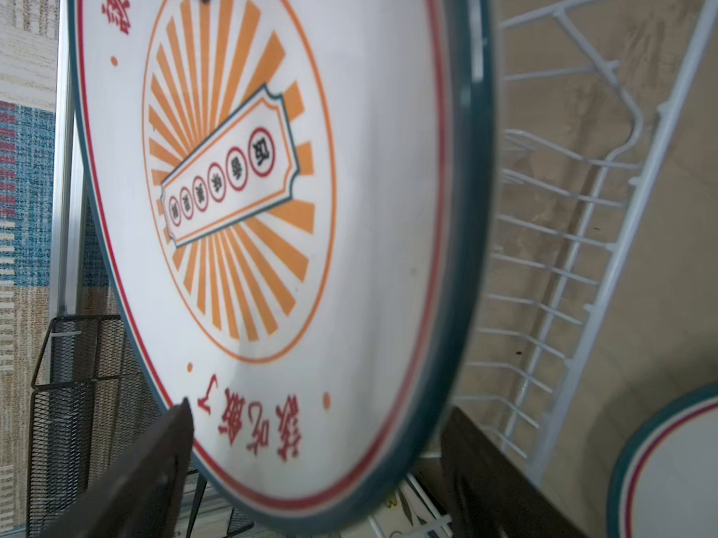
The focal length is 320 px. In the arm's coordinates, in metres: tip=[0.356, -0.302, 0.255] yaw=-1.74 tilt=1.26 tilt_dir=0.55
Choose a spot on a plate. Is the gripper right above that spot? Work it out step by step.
Plate: pixel (289, 111)
Going straight down, the gripper lands at: (311, 426)
Gap right in the image ≈ 0.036 m (measured parallel to the ground, though from here the point appears left of the landing spot)
Gap up in the image ≈ 0.069 m
Image right, in the arm's axes = (cos(yaw), sin(yaw)) = (cos(-1.74), sin(-1.74)) = (-0.168, -0.986)
Image up, in the arm's axes = (-sin(yaw), cos(yaw)) = (0.986, -0.168)
Move = gap right × image right + gap up × image up = 0.036 × (-0.168, -0.986) + 0.069 × (0.986, -0.168) = (0.062, -0.047) m
Target = tip + move = (0.356, -0.302) + (0.062, -0.047) = (0.418, -0.349) m
Distance to move = √(0.062² + (-0.047)²) = 0.078 m
Lined up (within 0.02 m)? 0.078 ≥ 0.02, so no
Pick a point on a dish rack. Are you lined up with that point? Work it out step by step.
Dish rack: pixel (575, 193)
Going straight down, the gripper lands at: (311, 426)
Gap right in the image ≈ -0.011 m (measured parallel to the ground, though from here the point appears right of the landing spot)
Gap up in the image ≈ 0.126 m
Image right, in the arm's axes = (cos(yaw), sin(yaw)) = (cos(-1.74), sin(-1.74)) = (-0.168, -0.986)
Image up, in the arm's axes = (-sin(yaw), cos(yaw)) = (0.986, -0.168)
Move = gap right × image right + gap up × image up = -0.011 × (-0.168, -0.986) + 0.126 × (0.986, -0.168) = (0.126, -0.010) m
Target = tip + move = (0.356, -0.302) + (0.126, -0.010) = (0.482, -0.312) m
Distance to move = √(0.126² + (-0.010)²) = 0.126 m
Lined up (within 0.02 m)? 0.126 ≥ 0.02, so no
